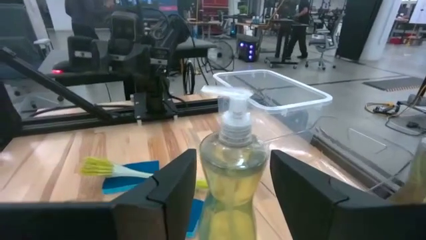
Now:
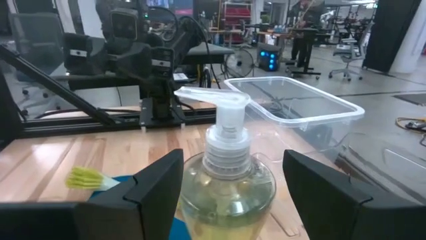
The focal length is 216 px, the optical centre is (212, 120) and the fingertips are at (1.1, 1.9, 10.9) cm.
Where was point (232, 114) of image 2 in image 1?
[240, 103]
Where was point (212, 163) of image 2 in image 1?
[226, 136]
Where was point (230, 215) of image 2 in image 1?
[239, 168]
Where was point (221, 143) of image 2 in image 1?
[233, 122]
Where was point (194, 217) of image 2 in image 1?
[217, 172]
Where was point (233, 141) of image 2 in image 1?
[240, 121]
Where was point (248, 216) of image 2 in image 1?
[250, 170]
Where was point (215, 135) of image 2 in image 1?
[228, 117]
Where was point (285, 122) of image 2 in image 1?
[268, 109]
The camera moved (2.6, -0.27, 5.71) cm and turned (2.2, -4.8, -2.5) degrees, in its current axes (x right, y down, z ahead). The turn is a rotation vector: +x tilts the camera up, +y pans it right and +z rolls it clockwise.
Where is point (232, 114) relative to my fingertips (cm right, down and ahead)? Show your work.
Match in image 1: (240, 103)
Lens distortion: small
Corrected for the turn = (240, 103) rotated by (-2.2, 4.8, 2.5) degrees = (259, 113)
Parallax in x = 259 - 232 = 27 px
Pixels from centre = 259 - 212 = 47 px
Depth = (focal length × move right - pixels from centre × move ahead) / parallax = (216 × 2.6 - 47 × 5.71) / 27 = (561.6 - 268.37) / 27 = 293.23 / 27 = 10.9 cm
Right of the camera = (x - centre x) × depth / focal length = (232 - 212) × 10.9 / 216 = 1.0 cm
Down from the camera = (y - centre y) × depth / focal length = (114 - 120) × 10.9 / 216 = -0.3 cm
Offset = (right, down, depth) - fingertips = (1.0, -0.3, 10.9) - (1.1, 1.9, 10.9) = (-0.1, -2.2, 0.0) cm
If I closed now, would that point be between the fingertips? no
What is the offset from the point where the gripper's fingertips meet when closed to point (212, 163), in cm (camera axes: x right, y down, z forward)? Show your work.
Match in image 1: (226, 136)
Lens distortion: small
Corrected for the turn = (226, 136) rotated by (-2.2, 4.8, 2.5) degrees = (243, 146)
Parallax in x = 243 - 212 = 31 px
Pixels from centre = 243 - 212 = 31 px
Depth = (focal length × move right - pixels from centre × move ahead) / parallax = (216 × 2.6 - 31 × 5.71) / 31 = (561.6 - 177.01) / 31 = 384.59 / 31 = 12.4 cm
Right of the camera = (x - centre x) × depth / focal length = (212 - 212) × 12.4 / 216 = 0.0 cm
Down from the camera = (y - centre y) × depth / focal length = (163 - 120) × 12.4 / 216 = 2.5 cm
Offset = (right, down, depth) - fingertips = (0.0, 2.5, 12.4) - (1.1, 1.9, 10.9) = (-1.1, 0.6, 1.5) cm
If I closed now, would that point be between the fingertips? maybe
